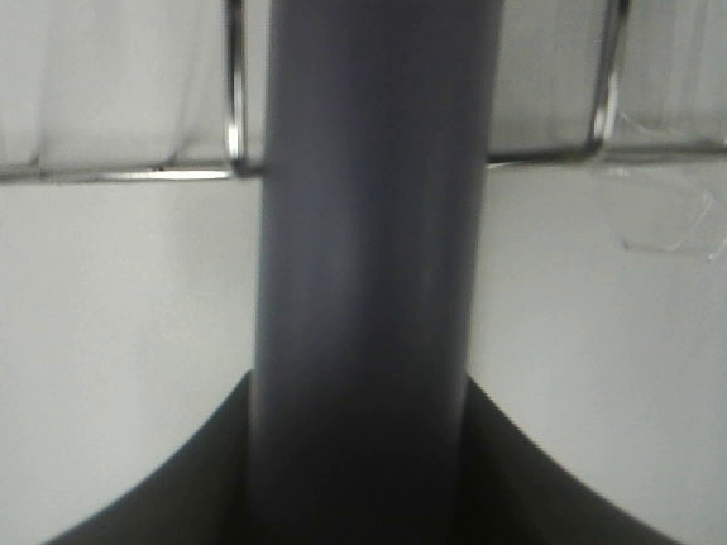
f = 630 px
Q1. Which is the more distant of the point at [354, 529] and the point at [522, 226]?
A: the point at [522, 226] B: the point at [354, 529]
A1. A

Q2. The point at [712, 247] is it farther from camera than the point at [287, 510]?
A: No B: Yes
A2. B

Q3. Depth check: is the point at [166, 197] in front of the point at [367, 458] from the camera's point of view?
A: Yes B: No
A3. B

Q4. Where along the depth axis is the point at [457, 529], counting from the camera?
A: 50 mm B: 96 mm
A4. B

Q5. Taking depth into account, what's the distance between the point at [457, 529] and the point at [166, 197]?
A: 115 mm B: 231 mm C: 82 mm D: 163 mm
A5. A

